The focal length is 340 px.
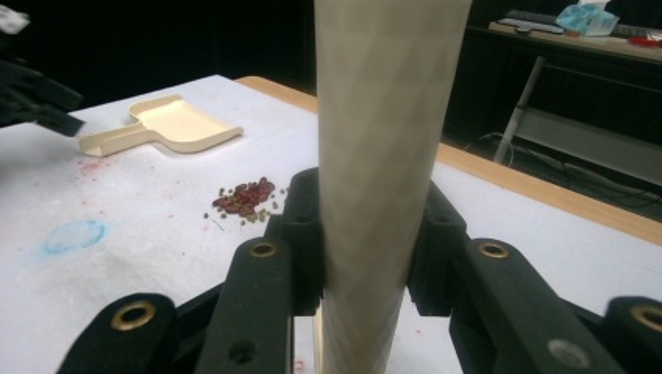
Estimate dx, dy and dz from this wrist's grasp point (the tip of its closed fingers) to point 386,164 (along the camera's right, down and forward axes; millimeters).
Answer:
(2, -11, -49)

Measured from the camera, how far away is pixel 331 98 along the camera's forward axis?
0.201ft

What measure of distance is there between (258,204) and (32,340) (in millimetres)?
213

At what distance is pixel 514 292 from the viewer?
0.059 meters

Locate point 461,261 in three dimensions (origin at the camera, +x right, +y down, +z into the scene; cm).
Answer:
(2.8, 1.6, 7.3)

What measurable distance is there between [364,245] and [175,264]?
0.281m

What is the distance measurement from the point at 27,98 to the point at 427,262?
443mm

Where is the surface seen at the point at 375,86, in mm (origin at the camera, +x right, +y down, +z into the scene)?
(7, -17, 56)

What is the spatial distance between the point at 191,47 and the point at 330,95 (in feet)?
4.697

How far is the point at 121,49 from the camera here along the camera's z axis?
3.512 feet

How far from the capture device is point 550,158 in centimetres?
178.0

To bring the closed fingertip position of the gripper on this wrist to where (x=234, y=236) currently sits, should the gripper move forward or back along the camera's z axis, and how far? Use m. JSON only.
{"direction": "forward", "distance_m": 0.228}

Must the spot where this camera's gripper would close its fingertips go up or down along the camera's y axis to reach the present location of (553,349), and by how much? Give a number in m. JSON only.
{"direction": "down", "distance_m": 0.017}

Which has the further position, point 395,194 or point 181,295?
point 181,295

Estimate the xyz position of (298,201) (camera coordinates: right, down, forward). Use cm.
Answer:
(-0.8, 0.4, 8.7)

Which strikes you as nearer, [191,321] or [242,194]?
[191,321]

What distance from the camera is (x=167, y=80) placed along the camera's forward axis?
48.99 inches

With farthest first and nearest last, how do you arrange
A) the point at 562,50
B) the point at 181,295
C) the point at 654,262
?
the point at 562,50 → the point at 654,262 → the point at 181,295

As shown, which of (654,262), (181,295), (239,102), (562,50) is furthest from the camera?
(562,50)

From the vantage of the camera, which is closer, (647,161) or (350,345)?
(350,345)

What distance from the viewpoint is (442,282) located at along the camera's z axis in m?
0.080

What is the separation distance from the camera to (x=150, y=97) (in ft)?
1.972

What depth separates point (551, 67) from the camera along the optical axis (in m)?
1.387

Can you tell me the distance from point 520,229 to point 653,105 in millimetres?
1356

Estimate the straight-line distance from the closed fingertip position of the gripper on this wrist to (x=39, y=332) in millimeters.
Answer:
277

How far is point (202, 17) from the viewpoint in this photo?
1.287 meters

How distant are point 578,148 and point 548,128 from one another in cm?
14.6
